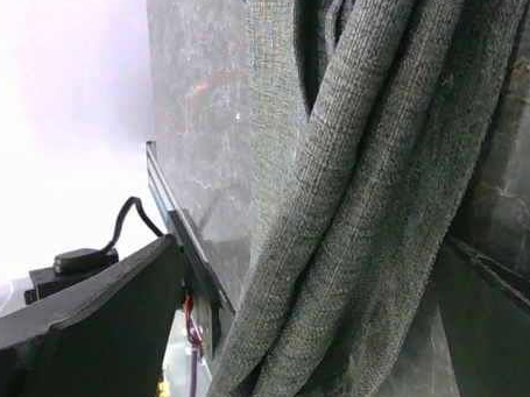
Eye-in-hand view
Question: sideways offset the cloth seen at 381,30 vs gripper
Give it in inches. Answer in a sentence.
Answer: It comes to 0.6 in to the right.

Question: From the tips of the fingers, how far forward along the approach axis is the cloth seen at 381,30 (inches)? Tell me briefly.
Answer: About 0.5 in along the axis.

